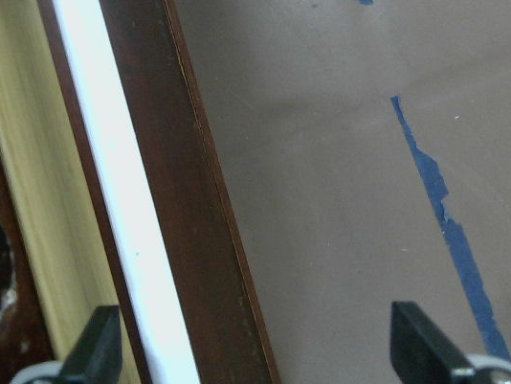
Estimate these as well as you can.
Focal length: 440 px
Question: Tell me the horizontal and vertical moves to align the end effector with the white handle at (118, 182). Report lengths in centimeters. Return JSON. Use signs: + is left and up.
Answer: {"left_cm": 3.7, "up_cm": 5.7}

